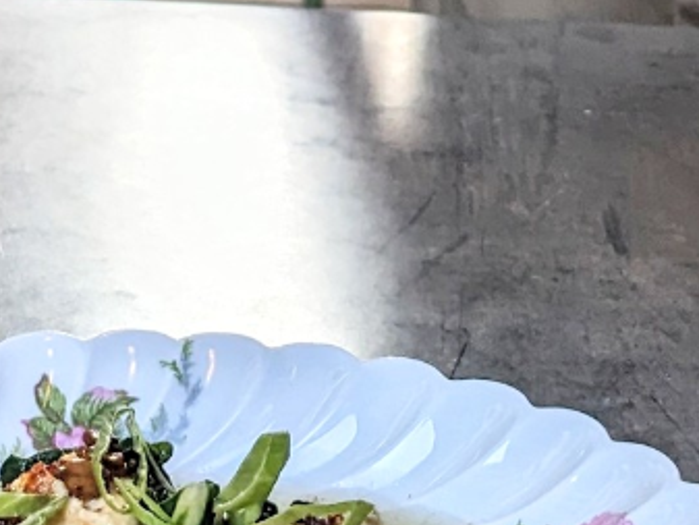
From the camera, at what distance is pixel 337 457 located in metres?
0.54

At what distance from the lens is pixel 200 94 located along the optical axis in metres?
0.86

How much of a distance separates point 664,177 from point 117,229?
22 cm

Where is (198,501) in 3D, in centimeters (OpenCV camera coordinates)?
(-3, 5, 43)

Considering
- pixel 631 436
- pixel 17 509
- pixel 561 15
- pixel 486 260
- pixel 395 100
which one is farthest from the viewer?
pixel 561 15

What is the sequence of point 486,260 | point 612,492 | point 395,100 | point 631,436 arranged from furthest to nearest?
point 395,100 > point 486,260 > point 631,436 > point 612,492

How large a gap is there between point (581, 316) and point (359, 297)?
0.25ft

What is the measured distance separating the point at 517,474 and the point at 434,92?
375mm

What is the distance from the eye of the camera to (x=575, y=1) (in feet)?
3.65

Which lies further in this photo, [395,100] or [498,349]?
[395,100]

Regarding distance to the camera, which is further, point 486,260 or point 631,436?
point 486,260

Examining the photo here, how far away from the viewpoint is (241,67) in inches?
35.0

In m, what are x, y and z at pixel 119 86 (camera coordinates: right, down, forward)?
(-0.10, -0.08, 0.86)

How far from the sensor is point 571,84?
884mm

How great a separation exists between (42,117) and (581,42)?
265 millimetres

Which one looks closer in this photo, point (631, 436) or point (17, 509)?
point (17, 509)

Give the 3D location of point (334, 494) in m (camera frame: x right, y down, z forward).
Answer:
(0.00, 0.06, 0.53)

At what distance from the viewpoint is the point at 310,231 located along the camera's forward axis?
0.74 metres

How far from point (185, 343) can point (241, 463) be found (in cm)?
8

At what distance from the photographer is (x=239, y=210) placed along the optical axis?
754 millimetres

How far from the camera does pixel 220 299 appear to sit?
68 centimetres

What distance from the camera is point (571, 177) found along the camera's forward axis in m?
0.79

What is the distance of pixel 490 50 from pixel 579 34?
1.9 inches
